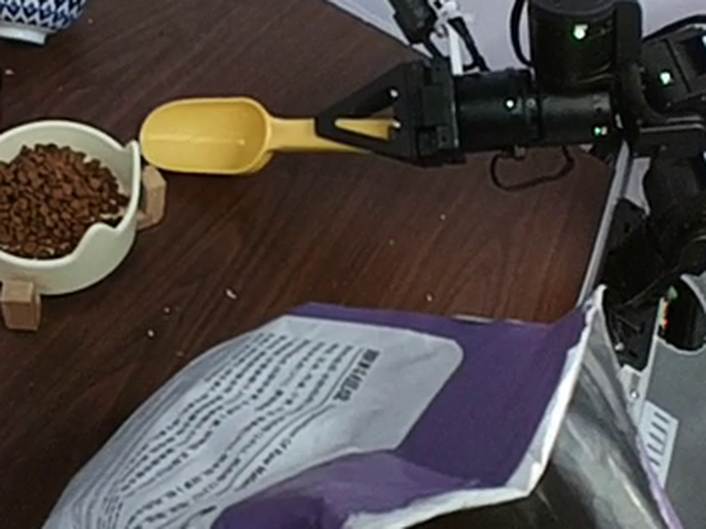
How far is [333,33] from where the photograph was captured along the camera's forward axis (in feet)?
2.276

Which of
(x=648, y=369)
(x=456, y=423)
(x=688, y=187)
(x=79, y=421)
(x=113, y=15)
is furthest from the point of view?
(x=113, y=15)

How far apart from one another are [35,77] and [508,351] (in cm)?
52.5

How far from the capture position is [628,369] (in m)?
0.551

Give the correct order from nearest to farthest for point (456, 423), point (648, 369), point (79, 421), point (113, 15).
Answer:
point (456, 423)
point (79, 421)
point (648, 369)
point (113, 15)

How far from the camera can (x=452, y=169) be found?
0.628 meters

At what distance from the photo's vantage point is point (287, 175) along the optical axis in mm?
561

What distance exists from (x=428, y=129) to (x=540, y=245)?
0.226 meters

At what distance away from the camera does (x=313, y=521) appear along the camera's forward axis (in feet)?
0.326

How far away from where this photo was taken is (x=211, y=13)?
65.8 centimetres

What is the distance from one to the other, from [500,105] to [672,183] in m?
0.187

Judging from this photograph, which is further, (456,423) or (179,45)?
(179,45)

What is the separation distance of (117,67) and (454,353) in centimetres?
50.3

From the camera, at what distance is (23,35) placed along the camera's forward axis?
20.51 inches

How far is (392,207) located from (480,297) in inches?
4.25

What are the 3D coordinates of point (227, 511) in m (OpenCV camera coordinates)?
(-0.028, 0.057, 0.145)

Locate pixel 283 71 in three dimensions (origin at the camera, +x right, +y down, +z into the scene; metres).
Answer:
(-0.067, -0.188, 0.637)

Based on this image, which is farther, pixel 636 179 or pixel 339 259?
pixel 636 179

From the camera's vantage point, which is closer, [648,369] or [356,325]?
[356,325]

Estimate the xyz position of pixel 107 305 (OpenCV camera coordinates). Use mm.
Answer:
(-170, 29, 447)

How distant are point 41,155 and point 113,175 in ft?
0.184

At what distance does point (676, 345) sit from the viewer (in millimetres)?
587

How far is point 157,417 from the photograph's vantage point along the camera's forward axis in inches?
8.00
